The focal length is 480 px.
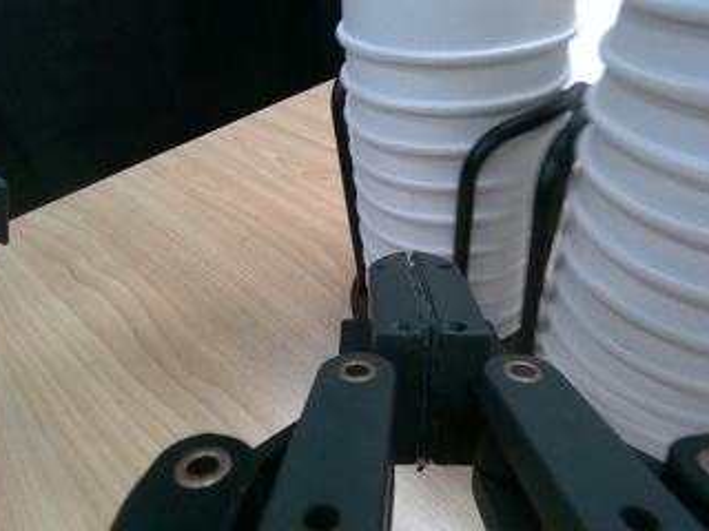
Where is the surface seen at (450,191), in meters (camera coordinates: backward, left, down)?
(-0.172, -0.035, -0.027)

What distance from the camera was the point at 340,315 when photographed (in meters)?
0.273

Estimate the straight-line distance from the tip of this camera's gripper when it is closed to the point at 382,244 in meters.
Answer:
0.100

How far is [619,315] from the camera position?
0.129 m

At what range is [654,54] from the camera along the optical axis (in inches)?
3.80

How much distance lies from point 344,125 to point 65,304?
0.221 metres

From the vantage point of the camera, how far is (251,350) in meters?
0.261

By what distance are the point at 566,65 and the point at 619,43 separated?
0.055m

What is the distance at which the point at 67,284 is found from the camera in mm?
323

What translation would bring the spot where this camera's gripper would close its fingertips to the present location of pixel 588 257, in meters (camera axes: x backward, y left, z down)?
(-0.021, -0.053, -0.009)

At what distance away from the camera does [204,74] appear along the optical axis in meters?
1.179

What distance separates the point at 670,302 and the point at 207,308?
24.0cm

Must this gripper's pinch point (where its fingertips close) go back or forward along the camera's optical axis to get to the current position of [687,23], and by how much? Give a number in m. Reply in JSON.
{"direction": "back", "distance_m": 0.023}

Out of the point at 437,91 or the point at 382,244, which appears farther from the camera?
the point at 382,244

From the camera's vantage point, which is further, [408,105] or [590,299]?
[408,105]

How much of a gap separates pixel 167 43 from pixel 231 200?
2.970ft

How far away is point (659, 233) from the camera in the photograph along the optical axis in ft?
0.356

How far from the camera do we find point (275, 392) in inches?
9.38

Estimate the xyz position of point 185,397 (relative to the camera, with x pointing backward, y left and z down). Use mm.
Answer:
(-243, 85, 66)

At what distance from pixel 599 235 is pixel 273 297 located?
0.663ft

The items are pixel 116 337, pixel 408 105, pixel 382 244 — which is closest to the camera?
pixel 408 105

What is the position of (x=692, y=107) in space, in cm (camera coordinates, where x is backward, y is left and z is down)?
(-9.2, -6.7, -3.1)

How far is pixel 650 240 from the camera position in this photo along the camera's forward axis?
0.365 ft

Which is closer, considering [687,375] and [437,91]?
[687,375]

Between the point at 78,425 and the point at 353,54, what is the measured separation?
0.703 feet

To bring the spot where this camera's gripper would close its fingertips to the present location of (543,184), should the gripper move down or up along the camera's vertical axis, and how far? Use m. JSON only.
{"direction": "up", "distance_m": 0.030}

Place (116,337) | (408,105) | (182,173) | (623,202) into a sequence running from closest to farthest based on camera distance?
(623,202) < (408,105) < (116,337) < (182,173)
